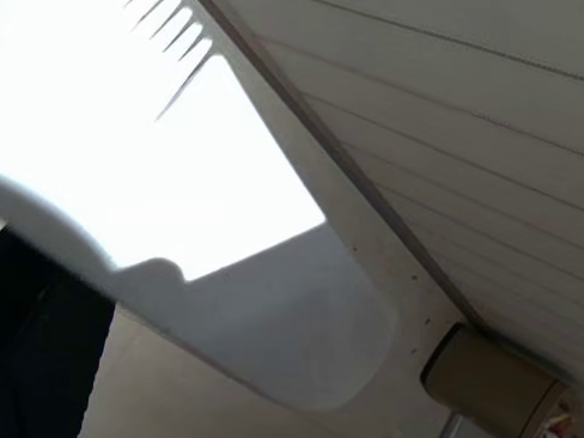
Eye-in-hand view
**Please verify whether the lens is less than 180 centimeters from pixel (535, 178).**
Yes

**Which sits closer to the camera, pixel (235, 20) or pixel (312, 35), in this frame?**
Pixel (312, 35)

**Which object, pixel (184, 435) or pixel (444, 421), has more distance to the camera?**
Pixel (444, 421)

**Compared to pixel (273, 83), how much farther from the lens is pixel (413, 387)? No need to be exact.**
75 centimeters

**From pixel (184, 435), how far is pixel (235, 20)? No need to be exact.**
83 centimeters

**So how far is pixel (312, 35) from pixel (413, 387)? No need to be exact.**
131 centimeters

**Estimate how far pixel (273, 83) lies from pixel (535, 178) in the physical scene. No need to be exact.**
55 centimeters

